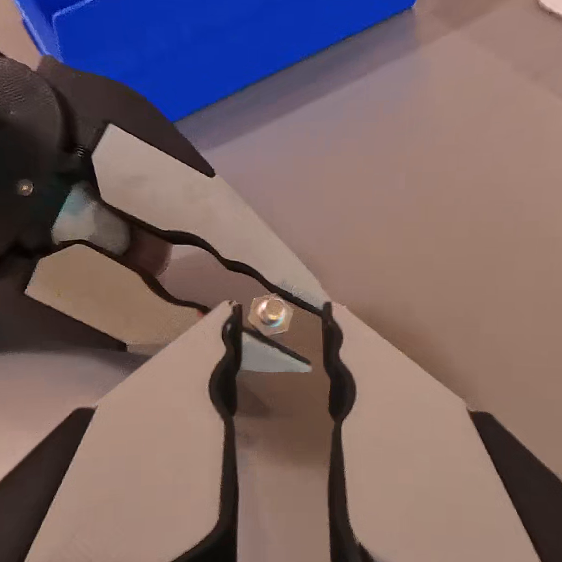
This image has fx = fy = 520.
Find the distance between the bolt at (270, 314) and the camera. Measure in mm. Answer: Approximately 168 millimetres.
Could you estimate how far the spot at (32, 393) is from the camera? Measure in mm. Answer: I'd say 295 millimetres.
Give an estimate of the distance between the spot at (202, 206) and the bolt at (270, 314). Measure in mm. Answer: About 45 millimetres, straight-line.
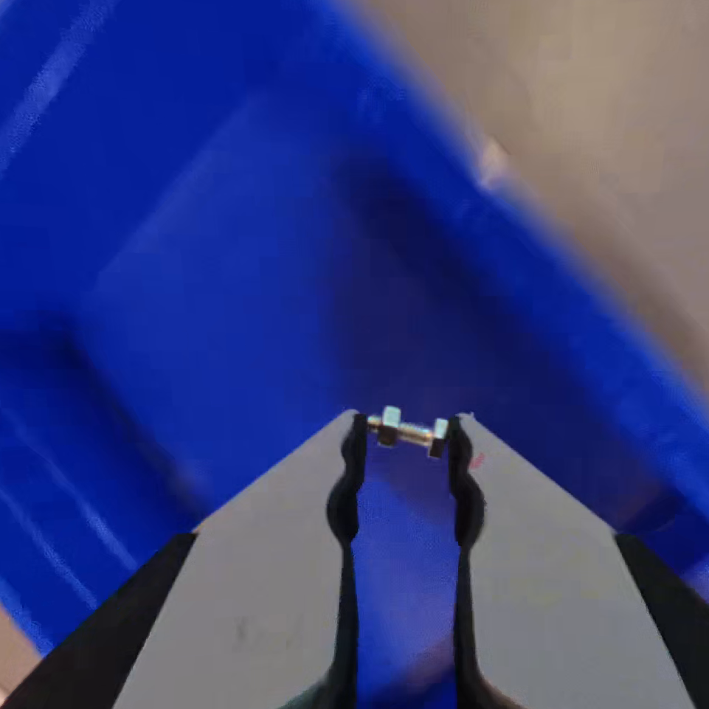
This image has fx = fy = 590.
Find the distance between the blue bin at (177, 256) and the camera. Measure in mm. Answer: Approximately 315 millimetres.
Could you estimate how far the small bolt at (409, 437) is from the camera? Measure in mm. Answer: I'd say 136 millimetres.
Give an estimate of the distance between the blue bin at (177, 256) and the small bolt at (409, 437). Measure in mm. Answer: About 212 millimetres, straight-line.
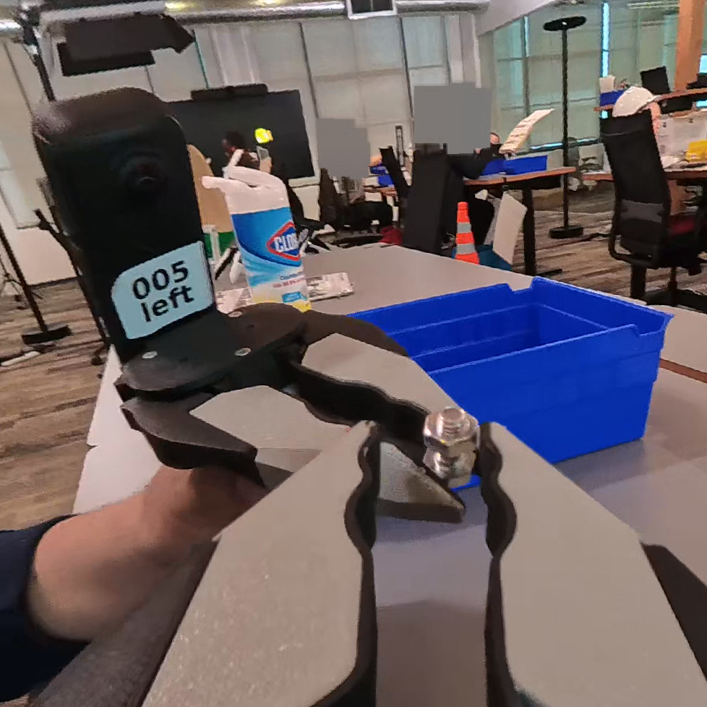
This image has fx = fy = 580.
Find the distance between the wipes canister at (264, 247) and the camera. Measure in mm. Answer: Approximately 879 millimetres.
Could you estimate how far the bolt at (448, 421) is from the camera? Measure in mm. Answer: I'd say 147 millimetres.
Give an estimate of the distance between the spot at (371, 343) and the bolt at (448, 421). Measure in mm. Answer: About 83 millimetres, straight-line.
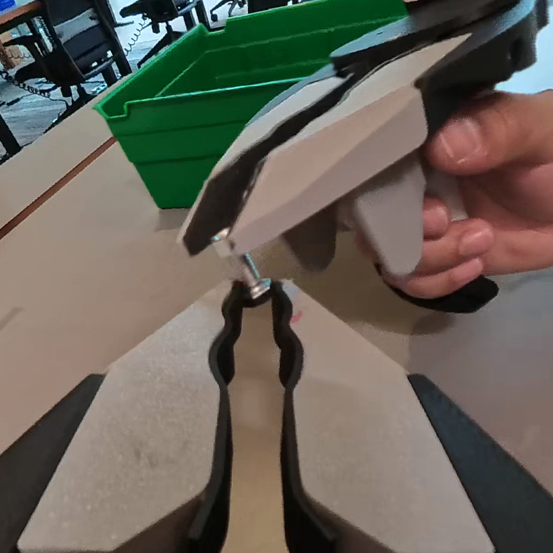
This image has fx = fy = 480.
Find the distance between the small silver bolt at (247, 267) and the camera. Measure in mm. Answer: Approximately 131 millimetres.
Could you estimate how far the green bin at (214, 109) is from the camera? Measure in mm. Answer: I'd say 365 millimetres.
Give an estimate of the distance between the spot at (528, 143) and the green bin at (214, 109). Measure in mm. Answer: About 238 millimetres, straight-line.
